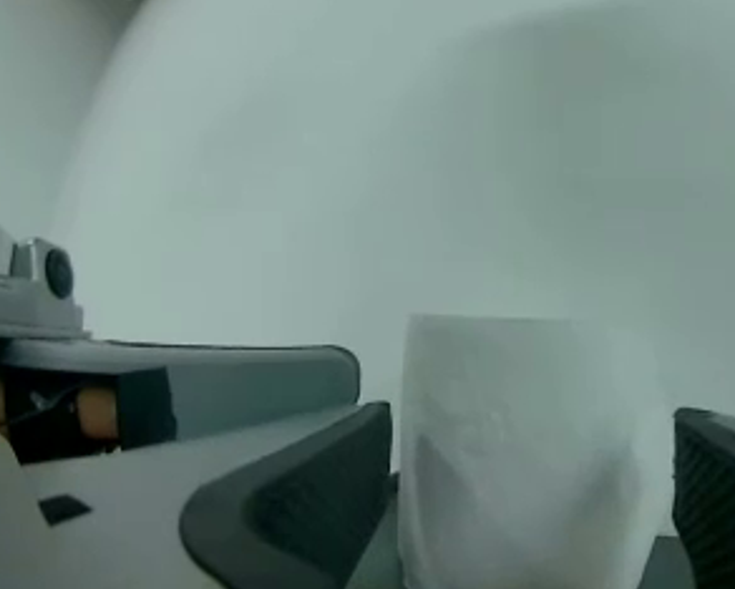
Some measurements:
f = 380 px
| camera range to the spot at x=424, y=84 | 24 centimeters |
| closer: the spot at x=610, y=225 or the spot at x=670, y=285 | the spot at x=670, y=285 |
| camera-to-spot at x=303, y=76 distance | 35 centimeters |
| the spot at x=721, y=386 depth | 11 centimeters |
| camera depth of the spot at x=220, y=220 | 39 centimeters |
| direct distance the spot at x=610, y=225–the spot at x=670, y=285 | 4 centimeters |
